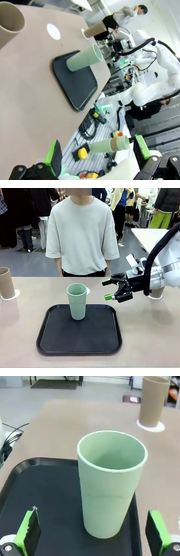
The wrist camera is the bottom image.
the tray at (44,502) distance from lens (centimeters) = 36.9
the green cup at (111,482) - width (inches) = 2.9
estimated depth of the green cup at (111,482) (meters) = 0.218
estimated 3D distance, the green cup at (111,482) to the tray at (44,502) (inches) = 7.7
